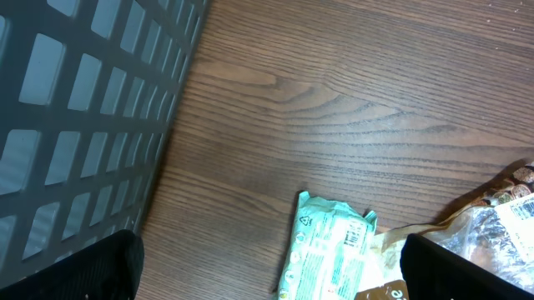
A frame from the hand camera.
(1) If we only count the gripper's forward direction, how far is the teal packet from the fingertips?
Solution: Approximately 126mm
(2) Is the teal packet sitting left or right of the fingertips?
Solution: Right
